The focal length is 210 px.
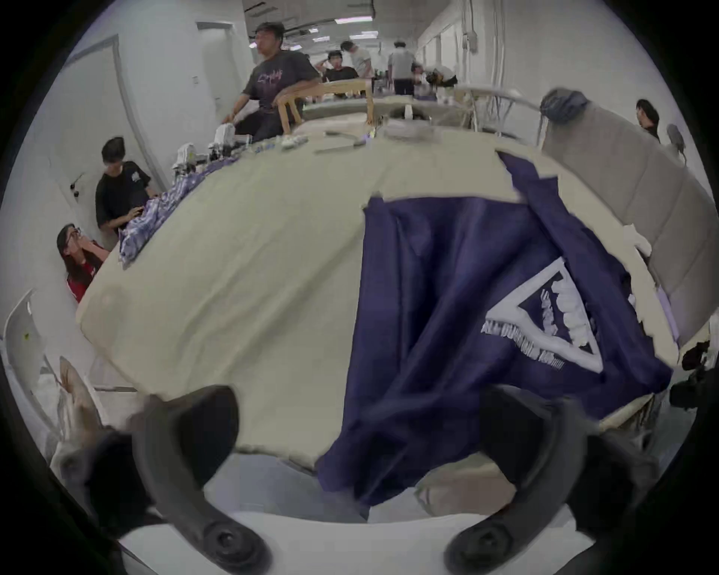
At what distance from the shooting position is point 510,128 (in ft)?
7.322

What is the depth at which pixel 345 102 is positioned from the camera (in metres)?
1.467

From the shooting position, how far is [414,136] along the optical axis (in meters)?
0.568

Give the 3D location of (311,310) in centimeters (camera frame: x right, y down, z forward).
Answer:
(-5.3, 2.4, 23.1)

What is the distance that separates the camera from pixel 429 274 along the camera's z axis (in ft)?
0.796

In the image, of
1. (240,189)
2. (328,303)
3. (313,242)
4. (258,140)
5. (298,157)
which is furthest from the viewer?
(258,140)

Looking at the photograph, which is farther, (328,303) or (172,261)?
(172,261)

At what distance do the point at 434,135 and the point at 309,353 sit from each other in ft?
2.765

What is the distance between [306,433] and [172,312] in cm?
27.1

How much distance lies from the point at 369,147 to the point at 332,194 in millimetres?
310

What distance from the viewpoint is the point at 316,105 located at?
150.1 centimetres

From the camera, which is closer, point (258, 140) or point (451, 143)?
point (451, 143)

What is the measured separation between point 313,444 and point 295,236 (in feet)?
0.905

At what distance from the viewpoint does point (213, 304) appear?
244mm

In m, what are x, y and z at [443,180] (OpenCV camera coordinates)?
(0.179, -0.230, 0.395)

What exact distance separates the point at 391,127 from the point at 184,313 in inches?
30.16

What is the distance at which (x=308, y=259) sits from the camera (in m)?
0.278

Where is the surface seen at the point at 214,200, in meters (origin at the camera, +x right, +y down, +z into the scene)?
(-0.392, -0.237, 0.459)

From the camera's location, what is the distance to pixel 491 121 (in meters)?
2.262

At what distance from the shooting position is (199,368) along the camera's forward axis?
0.191m

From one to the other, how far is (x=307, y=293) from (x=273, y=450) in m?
0.172

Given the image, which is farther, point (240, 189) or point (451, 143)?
point (451, 143)

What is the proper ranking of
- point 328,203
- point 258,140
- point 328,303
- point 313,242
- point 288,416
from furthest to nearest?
point 258,140, point 328,203, point 313,242, point 328,303, point 288,416
